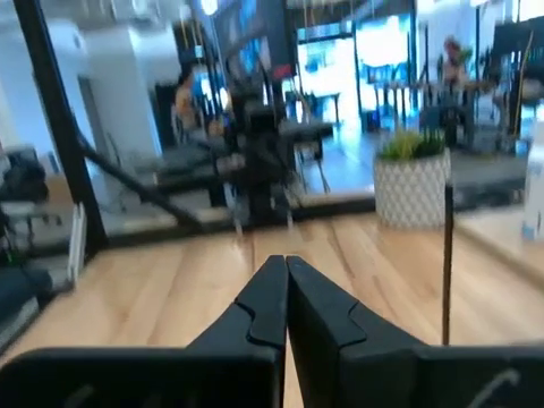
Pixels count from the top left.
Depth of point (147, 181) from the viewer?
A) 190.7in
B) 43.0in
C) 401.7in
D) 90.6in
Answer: B) 43.0in
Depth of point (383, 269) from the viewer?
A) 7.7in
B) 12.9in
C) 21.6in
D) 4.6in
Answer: C) 21.6in
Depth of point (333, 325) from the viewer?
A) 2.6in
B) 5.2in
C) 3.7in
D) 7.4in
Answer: A) 2.6in
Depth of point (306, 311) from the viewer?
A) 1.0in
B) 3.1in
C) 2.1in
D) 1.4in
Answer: B) 3.1in
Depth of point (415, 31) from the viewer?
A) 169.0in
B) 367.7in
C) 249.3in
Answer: A) 169.0in
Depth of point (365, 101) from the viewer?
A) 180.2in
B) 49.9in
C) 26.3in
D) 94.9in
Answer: A) 180.2in
